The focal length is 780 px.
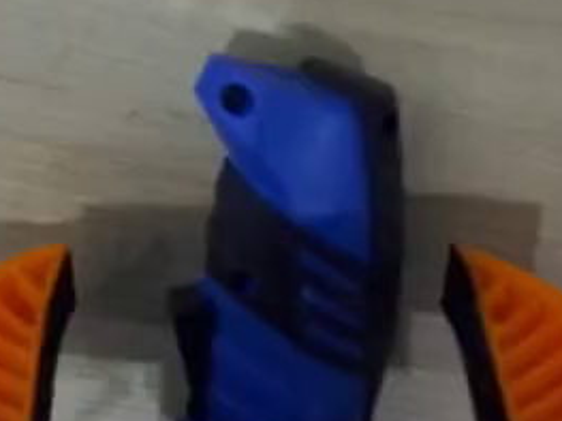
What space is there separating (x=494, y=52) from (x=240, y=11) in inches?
2.54

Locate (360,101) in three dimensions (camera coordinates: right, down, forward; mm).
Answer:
(18, -25, 184)

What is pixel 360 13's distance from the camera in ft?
0.646

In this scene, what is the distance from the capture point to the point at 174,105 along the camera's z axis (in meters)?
0.204

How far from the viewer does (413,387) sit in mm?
236

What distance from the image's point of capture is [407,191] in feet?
0.697

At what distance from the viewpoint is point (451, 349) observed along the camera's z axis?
0.230 m

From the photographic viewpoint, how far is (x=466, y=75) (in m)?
0.202

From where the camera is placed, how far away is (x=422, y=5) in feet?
0.644

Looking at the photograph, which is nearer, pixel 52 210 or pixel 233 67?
pixel 233 67

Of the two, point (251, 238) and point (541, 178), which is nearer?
point (251, 238)

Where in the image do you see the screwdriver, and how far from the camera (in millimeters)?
(287, 328), 187 millimeters

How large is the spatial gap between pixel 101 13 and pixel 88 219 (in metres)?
0.056

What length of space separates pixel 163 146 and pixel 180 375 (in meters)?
0.071

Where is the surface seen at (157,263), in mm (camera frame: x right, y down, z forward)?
(-35, 15, 219)

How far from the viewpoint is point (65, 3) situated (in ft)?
0.636

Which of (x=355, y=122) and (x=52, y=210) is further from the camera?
(x=52, y=210)
